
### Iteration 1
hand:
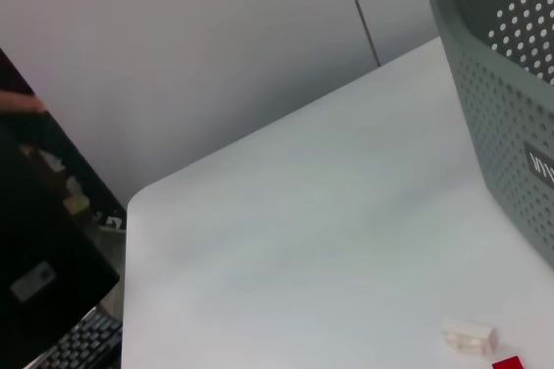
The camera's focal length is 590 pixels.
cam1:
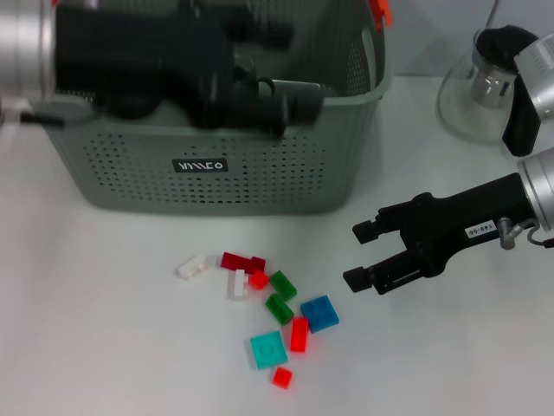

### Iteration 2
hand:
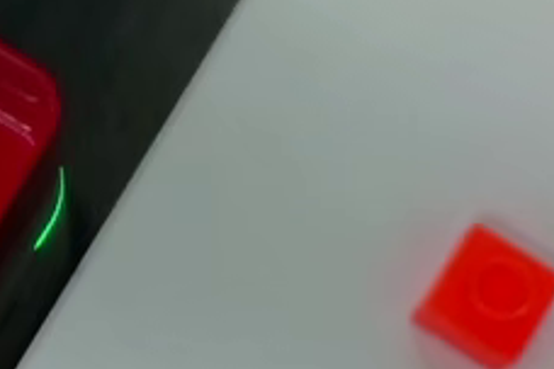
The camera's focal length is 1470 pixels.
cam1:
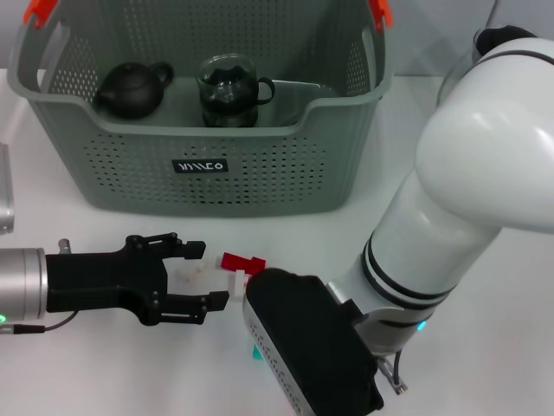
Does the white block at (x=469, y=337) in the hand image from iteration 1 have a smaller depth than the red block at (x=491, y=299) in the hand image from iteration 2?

no

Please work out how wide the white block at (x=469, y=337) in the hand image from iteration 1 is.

0.7 in

